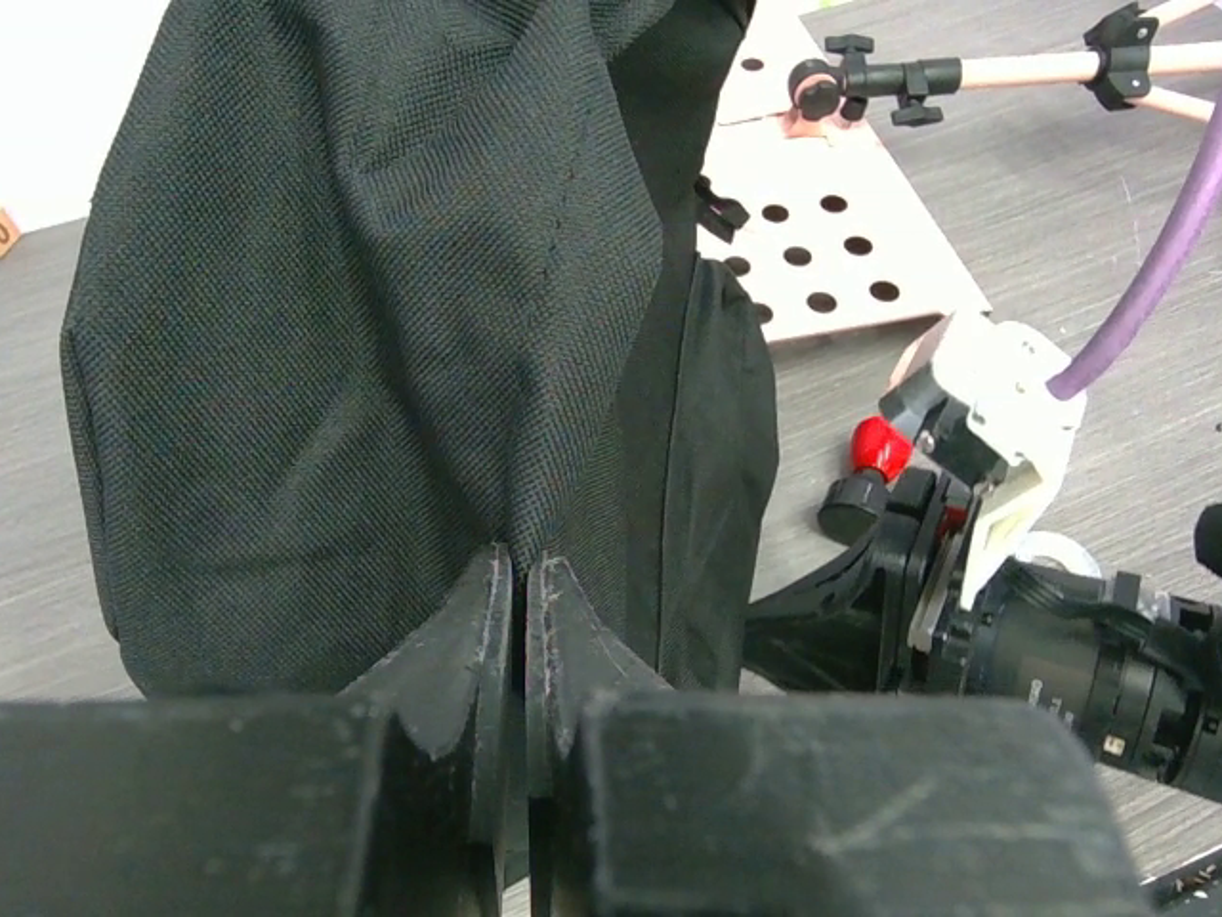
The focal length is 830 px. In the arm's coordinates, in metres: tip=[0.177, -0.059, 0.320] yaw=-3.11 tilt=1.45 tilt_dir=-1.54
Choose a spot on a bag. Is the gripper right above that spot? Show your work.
Bag: pixel (352, 325)
Where the gripper would land: (511, 561)
Gap right in the image ≈ -0.028 m
Gap up in the image ≈ 0.038 m
Image right, in the arm's axes = (cos(yaw), sin(yaw)) = (cos(-3.11), sin(-3.11)) = (-1.000, -0.032)
Image up, in the arm's axes = (-sin(yaw), cos(yaw)) = (0.032, -1.000)
Move = gap right × image right + gap up × image up = -0.028 × (-1.000, -0.032) + 0.038 × (0.032, -1.000) = (0.029, -0.037) m
Target = tip + move = (0.177, -0.059) + (0.029, -0.037) = (0.206, -0.096) m
Distance to move = √(0.029² + (-0.037)²) = 0.047 m
Lined up (within 0.02 m)? 0.047 ≥ 0.02, so no
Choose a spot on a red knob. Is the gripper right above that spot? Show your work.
Red knob: pixel (869, 449)
Where the gripper would land: (511, 561)
Gap right in the image ≈ 0.189 m
Gap up in the image ≈ 0.204 m
Image right, in the arm's axes = (cos(yaw), sin(yaw)) = (cos(-3.11), sin(-3.11)) = (-1.000, -0.032)
Image up, in the arm's axes = (-sin(yaw), cos(yaw)) = (0.032, -1.000)
Move = gap right × image right + gap up × image up = 0.189 × (-1.000, -0.032) + 0.204 × (0.032, -1.000) = (-0.182, -0.210) m
Target = tip + move = (0.177, -0.059) + (-0.182, -0.210) = (-0.005, -0.269) m
Distance to move = √((-0.182)² + (-0.210)²) = 0.278 m
Lined up (within 0.02 m)? 0.278 ≥ 0.02, so no
